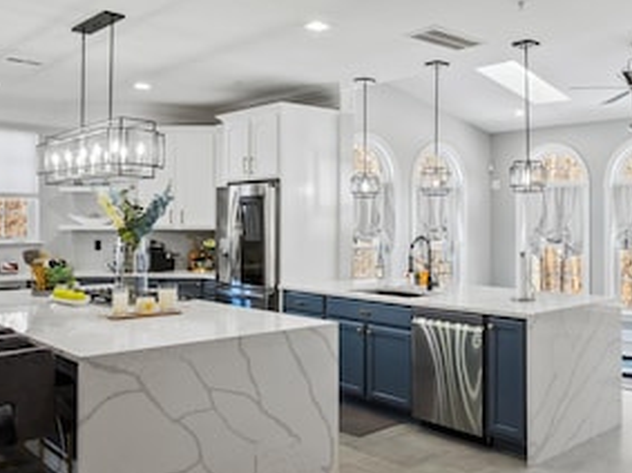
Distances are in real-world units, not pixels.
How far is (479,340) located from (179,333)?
6.16 feet

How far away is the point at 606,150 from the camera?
26.2 feet

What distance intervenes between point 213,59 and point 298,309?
2.15 m

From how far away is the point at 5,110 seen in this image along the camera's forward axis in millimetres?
7244

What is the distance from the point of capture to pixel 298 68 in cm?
569

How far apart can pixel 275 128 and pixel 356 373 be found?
2.33 metres

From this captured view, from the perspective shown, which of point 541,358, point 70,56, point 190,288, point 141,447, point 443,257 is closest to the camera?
point 141,447

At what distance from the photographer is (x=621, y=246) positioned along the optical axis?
7.88 meters

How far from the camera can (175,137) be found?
293 inches

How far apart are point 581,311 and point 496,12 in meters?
1.96

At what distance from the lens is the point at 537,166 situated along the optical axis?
481 centimetres

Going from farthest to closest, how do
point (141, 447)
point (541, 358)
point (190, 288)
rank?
point (190, 288) > point (541, 358) > point (141, 447)

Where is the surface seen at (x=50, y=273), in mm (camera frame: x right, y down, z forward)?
(-1833, 252, 5093)

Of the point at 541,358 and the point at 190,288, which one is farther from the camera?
the point at 190,288

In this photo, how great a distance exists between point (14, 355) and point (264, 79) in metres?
3.87

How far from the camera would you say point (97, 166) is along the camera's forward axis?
14.1ft

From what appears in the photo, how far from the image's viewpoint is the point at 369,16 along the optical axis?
13.9ft

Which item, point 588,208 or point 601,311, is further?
point 588,208

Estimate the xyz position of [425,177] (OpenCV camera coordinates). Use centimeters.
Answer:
(89, -48, 546)

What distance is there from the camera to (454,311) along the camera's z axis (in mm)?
4390

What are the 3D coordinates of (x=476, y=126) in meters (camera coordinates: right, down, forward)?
(2.18, -1.49, 9.04)

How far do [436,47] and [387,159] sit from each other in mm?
3208
